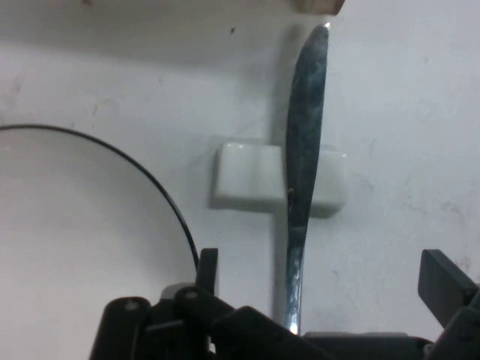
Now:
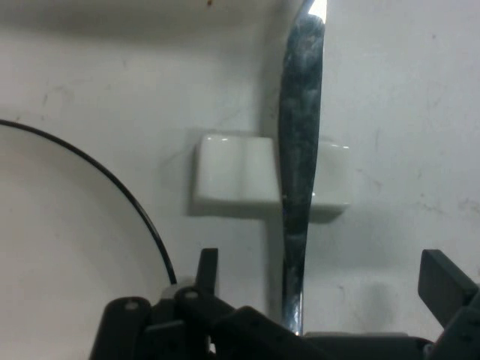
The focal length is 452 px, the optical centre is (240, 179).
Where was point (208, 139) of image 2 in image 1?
[228, 145]
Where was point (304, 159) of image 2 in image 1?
[306, 164]
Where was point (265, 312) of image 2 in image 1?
[272, 290]
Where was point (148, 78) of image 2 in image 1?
[180, 93]
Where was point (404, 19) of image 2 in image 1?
[399, 45]
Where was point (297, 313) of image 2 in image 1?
[297, 292]
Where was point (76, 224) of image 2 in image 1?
[118, 213]
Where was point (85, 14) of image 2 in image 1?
[129, 39]
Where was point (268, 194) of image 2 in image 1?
[276, 193]
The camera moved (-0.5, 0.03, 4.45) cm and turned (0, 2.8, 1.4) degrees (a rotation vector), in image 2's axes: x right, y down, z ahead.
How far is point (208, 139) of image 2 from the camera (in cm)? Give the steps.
Same point in image 1: (228, 145)
Lens distortion: small
Corrected for the turn = (228, 145) rotated by (0, -2.8, -1.4) degrees = (205, 145)
Disparity in y = 145 − 139 = 6 px, too small to triangulate
Depth ≈ 21.6 cm
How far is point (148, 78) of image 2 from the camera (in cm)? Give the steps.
Same point in image 1: (180, 93)
Lens distortion: small
Corrected for the turn = (180, 93) rotated by (0, -2.8, -1.4) degrees = (155, 94)
Disparity in y = 94 − 78 = 16 px
Pixels from centre = 94 − 179 = -85 px
Depth = (focal length × move down − pixels from centre × move ahead) / disparity = (452 × 0.03 − (-85) × 4.45) / 16 = (13.56 − (-378.25)) / 16 = 391.81 / 16 = 24.5 cm
